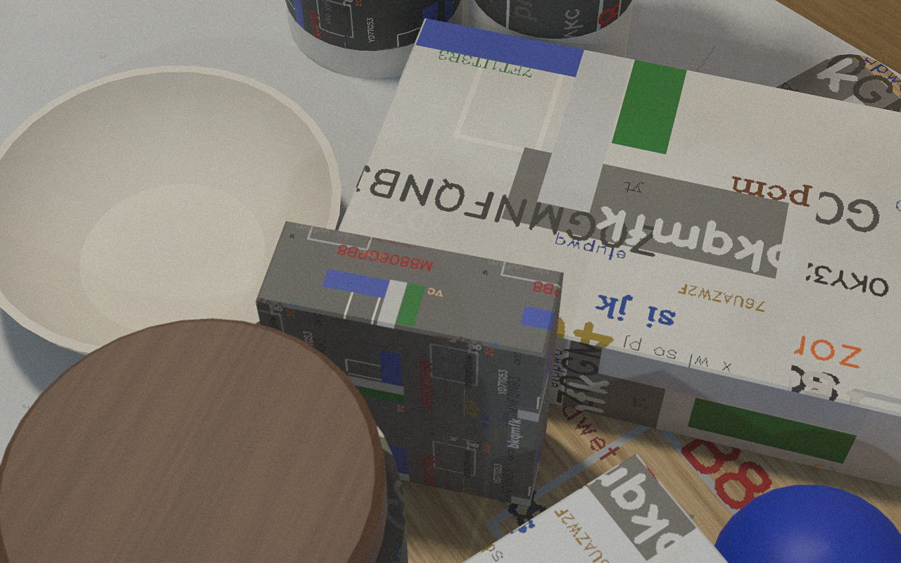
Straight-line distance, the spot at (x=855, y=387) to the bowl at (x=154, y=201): 24.4 centimetres.
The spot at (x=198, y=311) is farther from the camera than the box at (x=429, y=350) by 9.9 centimetres.
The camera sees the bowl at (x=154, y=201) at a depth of 48.4 centimetres.
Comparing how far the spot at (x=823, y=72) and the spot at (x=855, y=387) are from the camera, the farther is the spot at (x=823, y=72).
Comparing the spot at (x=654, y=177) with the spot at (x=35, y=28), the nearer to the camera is the spot at (x=654, y=177).
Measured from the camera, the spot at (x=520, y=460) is 39.6 centimetres away.
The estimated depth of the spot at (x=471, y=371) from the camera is 36.2 centimetres.
